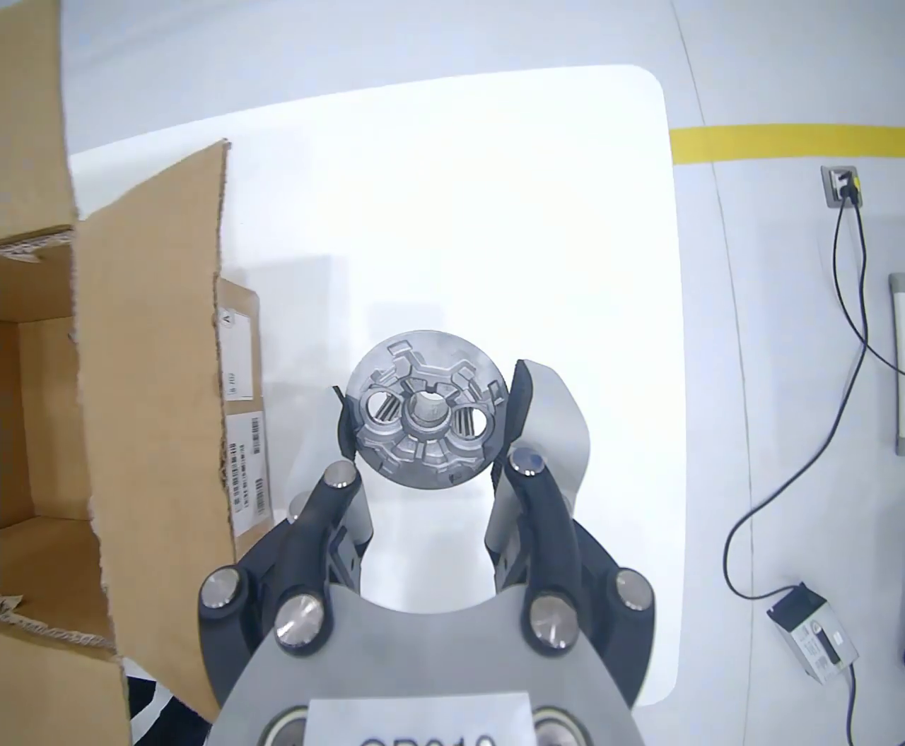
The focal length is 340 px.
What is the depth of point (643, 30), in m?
0.859
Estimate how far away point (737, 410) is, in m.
0.828
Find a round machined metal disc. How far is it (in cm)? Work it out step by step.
Position in the image: (397, 387)
Endpoints: (414, 331), (446, 486)
Size in pixels = sqrt((446 - 414)^2 + (486 - 331)^2) = 158 px
Real size ≈ 5.4 cm
Depth = focal length * real size / size in pixels = 340 * 5.4 / 158 = 11.6 cm
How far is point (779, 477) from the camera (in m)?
0.816
